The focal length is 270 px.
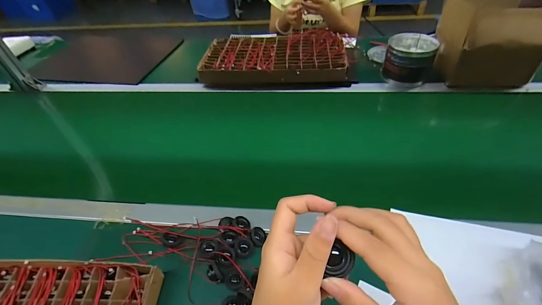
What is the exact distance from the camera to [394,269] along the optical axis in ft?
0.57

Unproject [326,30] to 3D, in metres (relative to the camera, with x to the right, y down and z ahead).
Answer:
(0.193, -0.425, 0.937)

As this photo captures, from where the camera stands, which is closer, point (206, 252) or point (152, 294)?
point (152, 294)

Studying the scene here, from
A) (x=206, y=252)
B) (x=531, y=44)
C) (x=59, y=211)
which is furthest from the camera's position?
(x=531, y=44)

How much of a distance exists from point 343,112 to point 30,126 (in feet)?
4.16

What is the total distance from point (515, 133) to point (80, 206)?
163.0 centimetres

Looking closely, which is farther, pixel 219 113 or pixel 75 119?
pixel 219 113

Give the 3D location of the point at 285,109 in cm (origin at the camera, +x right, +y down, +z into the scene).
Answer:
(6.6, -19.5, 122.2)

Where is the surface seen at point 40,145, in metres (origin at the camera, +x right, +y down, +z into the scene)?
(-0.950, -0.029, 1.105)

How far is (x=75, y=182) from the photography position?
4.088ft

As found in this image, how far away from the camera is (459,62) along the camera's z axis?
2.247ft

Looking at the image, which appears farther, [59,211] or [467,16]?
[467,16]

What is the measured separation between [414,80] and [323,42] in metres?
0.30

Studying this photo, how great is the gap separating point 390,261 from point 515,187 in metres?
1.58

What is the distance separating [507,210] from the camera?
1352 millimetres

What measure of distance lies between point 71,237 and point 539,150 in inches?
67.38

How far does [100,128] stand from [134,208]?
88.1 centimetres

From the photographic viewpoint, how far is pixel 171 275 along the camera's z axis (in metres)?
0.43

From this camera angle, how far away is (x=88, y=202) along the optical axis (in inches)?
21.40

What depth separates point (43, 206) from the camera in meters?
0.55

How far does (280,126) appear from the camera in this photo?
4.110 feet

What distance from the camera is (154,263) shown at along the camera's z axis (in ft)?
1.45

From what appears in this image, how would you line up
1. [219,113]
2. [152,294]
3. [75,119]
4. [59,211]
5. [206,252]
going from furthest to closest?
[219,113]
[75,119]
[59,211]
[206,252]
[152,294]
